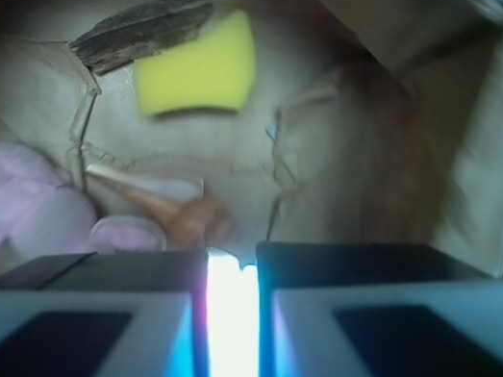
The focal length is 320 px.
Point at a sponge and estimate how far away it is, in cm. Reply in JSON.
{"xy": [209, 72], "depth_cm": 16.2}
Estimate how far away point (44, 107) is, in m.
0.160
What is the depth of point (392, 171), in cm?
17.1
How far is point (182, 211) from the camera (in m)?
0.163
